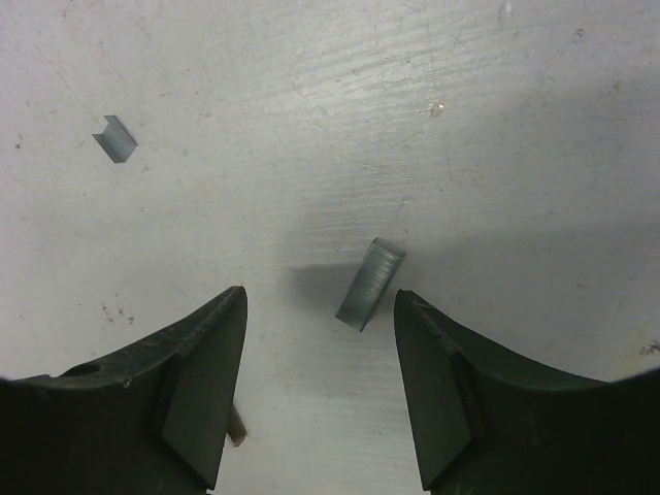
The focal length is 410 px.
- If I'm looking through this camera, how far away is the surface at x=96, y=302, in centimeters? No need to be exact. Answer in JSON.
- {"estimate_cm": 22}
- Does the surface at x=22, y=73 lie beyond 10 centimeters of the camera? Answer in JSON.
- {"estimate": true}
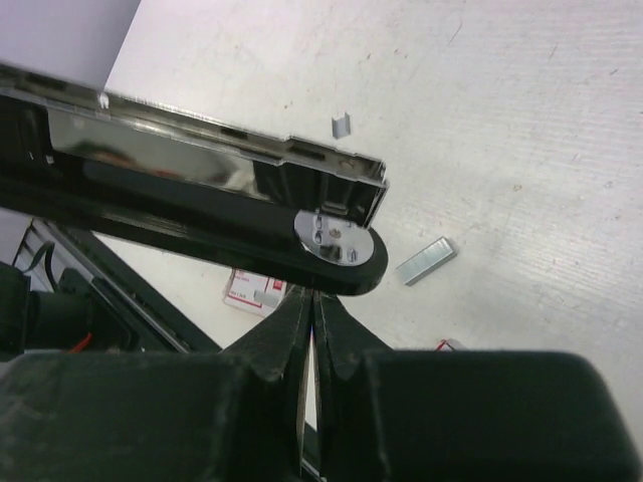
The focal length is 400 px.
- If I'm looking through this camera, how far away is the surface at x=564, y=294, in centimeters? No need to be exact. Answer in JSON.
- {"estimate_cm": 20}
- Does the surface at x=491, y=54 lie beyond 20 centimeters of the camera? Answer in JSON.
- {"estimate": true}
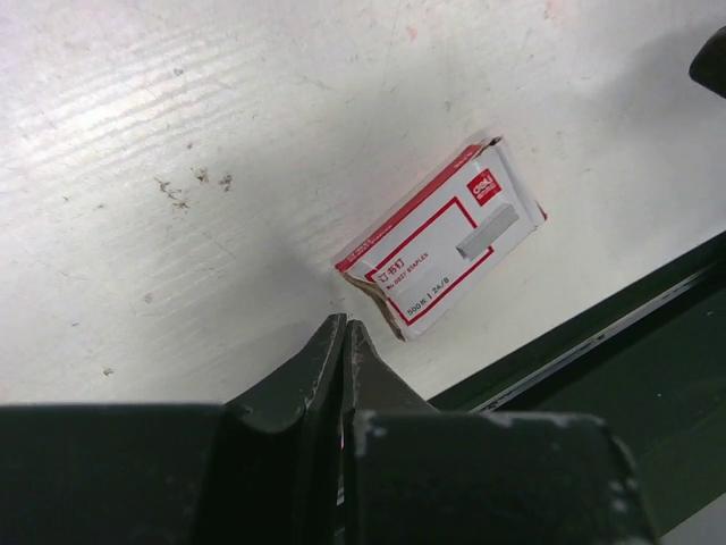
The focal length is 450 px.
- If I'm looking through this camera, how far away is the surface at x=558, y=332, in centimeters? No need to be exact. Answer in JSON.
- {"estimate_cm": 20}
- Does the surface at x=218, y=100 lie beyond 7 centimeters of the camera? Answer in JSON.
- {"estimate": true}
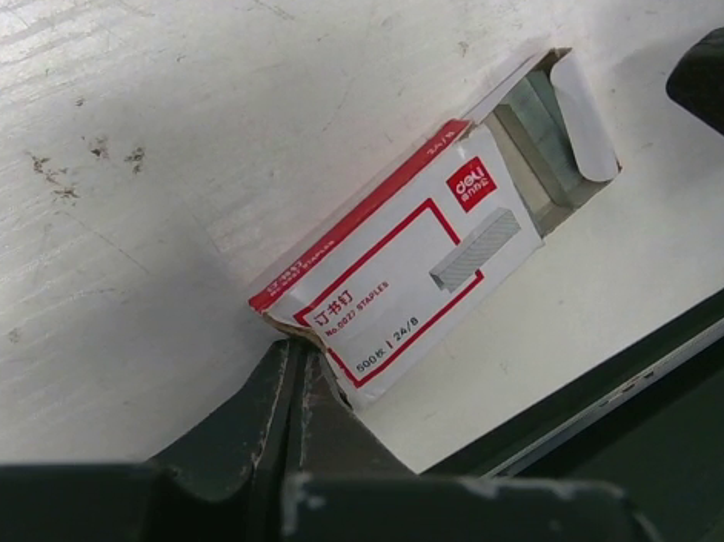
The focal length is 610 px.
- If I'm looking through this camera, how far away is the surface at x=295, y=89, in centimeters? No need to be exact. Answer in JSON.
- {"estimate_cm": 14}
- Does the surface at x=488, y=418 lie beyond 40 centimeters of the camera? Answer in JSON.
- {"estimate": false}
